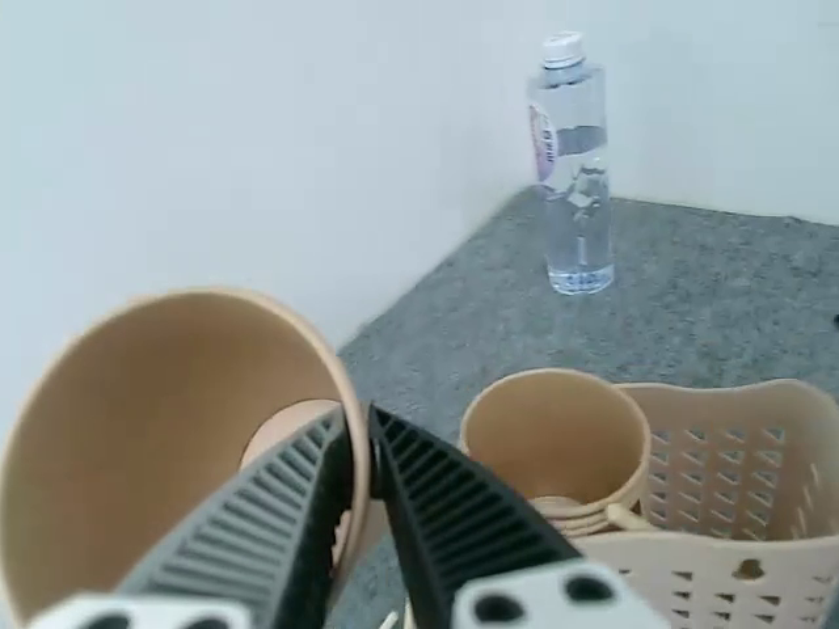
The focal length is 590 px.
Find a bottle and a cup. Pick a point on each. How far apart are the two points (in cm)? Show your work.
Bottle: pixel (566, 92), depth: about 46.4 cm
Cup: pixel (557, 433), depth: about 28.1 cm
Gap in the image plane: about 23.6 cm
Depth gap = 46.4 - 28.1 = 18.3 cm
Distance = sqrt(gap in the image plane^2 + depth gap^2) = sqrt(23.6^2 + 18.3^2) = 29.9 cm
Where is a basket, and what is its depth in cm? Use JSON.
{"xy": [741, 494], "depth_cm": 28.9}
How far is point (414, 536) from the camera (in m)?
0.092
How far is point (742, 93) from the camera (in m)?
0.554
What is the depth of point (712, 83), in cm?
56.6
